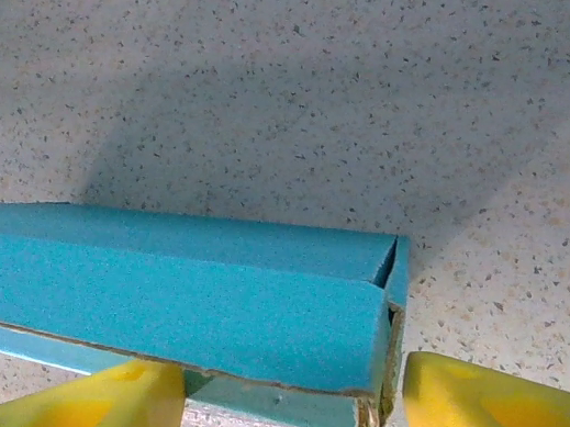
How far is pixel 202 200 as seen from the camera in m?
0.239

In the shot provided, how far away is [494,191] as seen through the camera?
0.196m

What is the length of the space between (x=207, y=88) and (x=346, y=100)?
0.260 feet

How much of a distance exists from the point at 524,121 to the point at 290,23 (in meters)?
0.126

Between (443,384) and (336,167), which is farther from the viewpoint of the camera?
(336,167)

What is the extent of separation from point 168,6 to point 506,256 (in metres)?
0.227

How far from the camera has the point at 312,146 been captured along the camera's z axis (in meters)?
0.222

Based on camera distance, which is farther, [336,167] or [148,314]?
[336,167]

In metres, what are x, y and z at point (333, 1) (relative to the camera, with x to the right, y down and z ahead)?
(0.025, -0.110, 0.222)

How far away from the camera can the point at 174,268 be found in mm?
90

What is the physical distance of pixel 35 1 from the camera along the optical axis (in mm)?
280

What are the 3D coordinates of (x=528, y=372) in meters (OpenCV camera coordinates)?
(0.109, 0.071, 0.189)

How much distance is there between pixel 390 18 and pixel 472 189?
9.4cm

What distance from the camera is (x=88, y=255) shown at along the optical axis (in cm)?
9.8

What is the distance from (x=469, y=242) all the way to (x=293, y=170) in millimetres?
92

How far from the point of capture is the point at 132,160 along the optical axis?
25.3cm

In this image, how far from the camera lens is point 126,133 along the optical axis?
0.255 metres

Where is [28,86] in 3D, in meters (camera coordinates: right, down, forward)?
(-0.168, -0.083, 0.279)

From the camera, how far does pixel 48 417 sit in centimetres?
6.8

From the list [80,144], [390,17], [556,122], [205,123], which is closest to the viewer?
[556,122]

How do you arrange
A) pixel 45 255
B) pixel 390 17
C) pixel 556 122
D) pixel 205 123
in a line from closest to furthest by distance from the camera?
1. pixel 45 255
2. pixel 556 122
3. pixel 390 17
4. pixel 205 123

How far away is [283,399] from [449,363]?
0.033 m

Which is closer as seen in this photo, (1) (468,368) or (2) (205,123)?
(1) (468,368)
